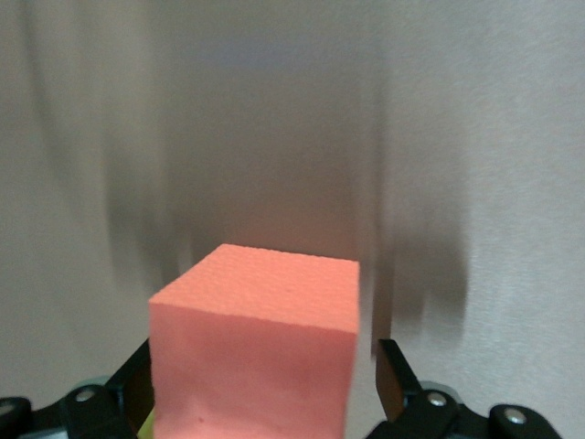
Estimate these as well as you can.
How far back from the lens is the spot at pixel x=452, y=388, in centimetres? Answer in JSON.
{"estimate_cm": 14.4}
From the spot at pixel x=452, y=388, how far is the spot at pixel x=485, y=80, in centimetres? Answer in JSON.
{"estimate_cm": 11.9}
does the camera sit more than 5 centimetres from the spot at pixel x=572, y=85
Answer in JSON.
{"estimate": true}
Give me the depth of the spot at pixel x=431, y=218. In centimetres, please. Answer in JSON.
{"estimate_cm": 13.3}
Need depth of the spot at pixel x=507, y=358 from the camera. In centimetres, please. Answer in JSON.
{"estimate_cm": 13.5}
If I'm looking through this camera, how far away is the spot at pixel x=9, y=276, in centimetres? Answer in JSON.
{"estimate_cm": 20.6}
